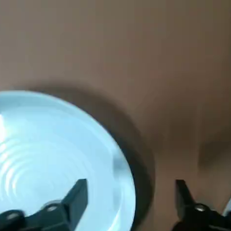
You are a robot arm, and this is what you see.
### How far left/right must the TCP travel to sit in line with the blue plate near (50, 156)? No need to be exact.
left 8 centimeters

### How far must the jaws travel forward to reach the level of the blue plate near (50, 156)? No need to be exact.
2 centimeters

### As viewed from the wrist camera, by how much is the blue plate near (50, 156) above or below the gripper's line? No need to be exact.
up 2 centimeters

